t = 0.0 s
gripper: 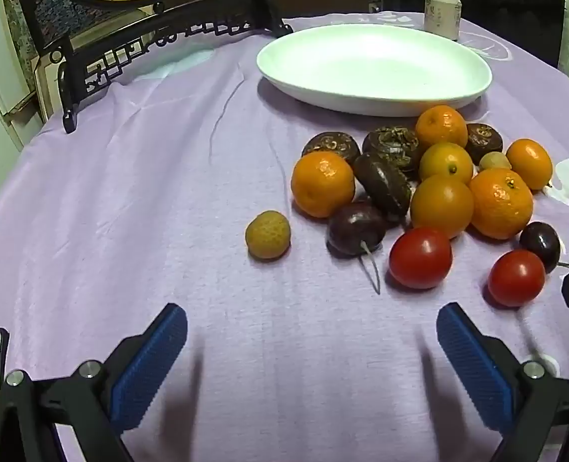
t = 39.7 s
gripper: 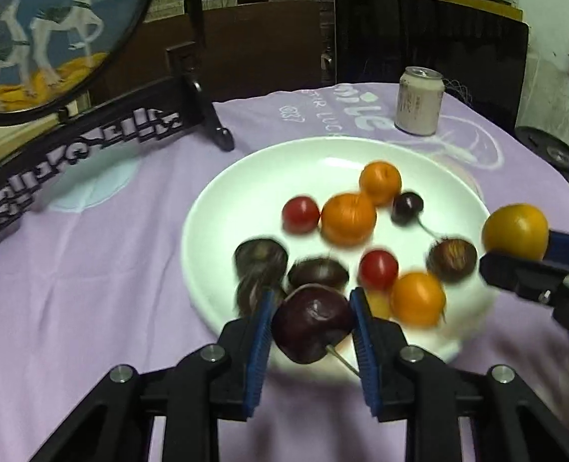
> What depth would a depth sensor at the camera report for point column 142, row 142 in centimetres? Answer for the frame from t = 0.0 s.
Approximately 27.1 centimeters.
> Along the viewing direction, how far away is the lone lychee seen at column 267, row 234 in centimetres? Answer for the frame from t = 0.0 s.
Roughly 15.9 centimeters from the viewpoint.
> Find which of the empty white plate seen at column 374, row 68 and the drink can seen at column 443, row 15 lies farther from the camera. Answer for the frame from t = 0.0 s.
Looks like the drink can.
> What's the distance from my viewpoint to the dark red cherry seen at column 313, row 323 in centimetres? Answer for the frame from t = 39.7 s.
Roughly 10.6 centimeters.
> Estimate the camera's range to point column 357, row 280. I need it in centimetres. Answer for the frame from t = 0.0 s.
Depth: 15.6 centimeters.
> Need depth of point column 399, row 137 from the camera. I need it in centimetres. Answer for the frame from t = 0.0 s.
18.5 centimeters.
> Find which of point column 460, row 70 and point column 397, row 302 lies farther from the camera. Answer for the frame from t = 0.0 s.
Point column 460, row 70 is farther.
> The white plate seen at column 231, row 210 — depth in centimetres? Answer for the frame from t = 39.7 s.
Estimated at 27.5 centimeters.
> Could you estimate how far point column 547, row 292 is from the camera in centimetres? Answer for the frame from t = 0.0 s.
About 12.5 centimeters from the camera.
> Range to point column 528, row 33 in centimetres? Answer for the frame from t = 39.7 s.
It's 83.6 centimeters away.
